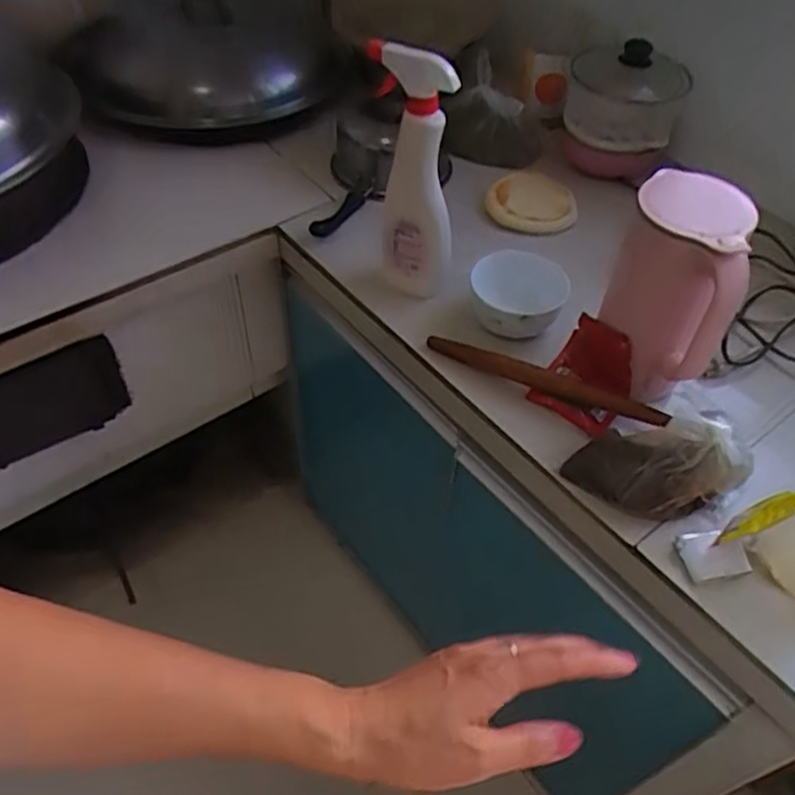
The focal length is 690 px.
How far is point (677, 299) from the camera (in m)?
0.61
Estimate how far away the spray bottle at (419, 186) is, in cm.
73.3
